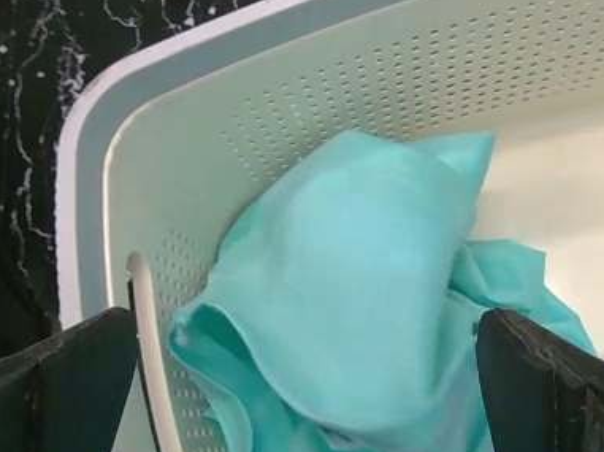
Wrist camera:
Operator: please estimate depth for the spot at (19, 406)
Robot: Approximately 94 mm.
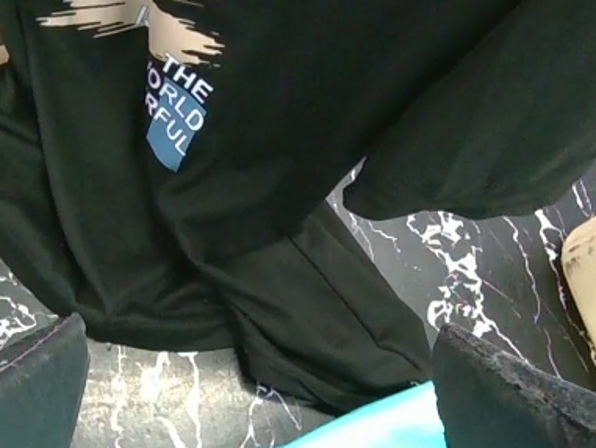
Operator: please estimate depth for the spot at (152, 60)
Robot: Approximately 335 mm.
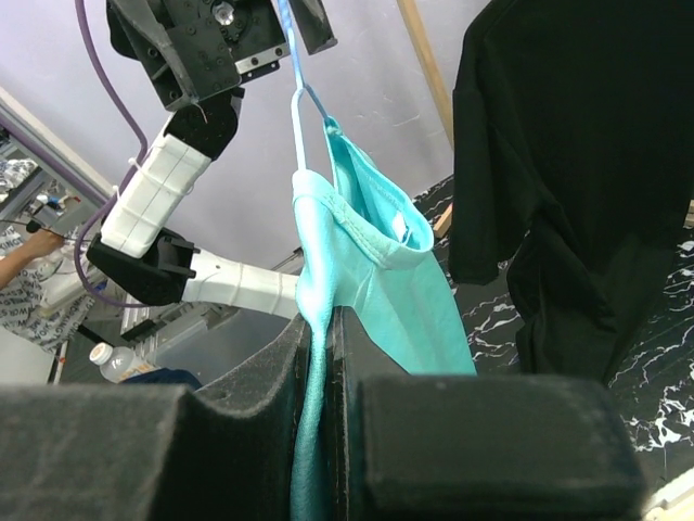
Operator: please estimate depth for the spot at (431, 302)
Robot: Approximately 210 mm.
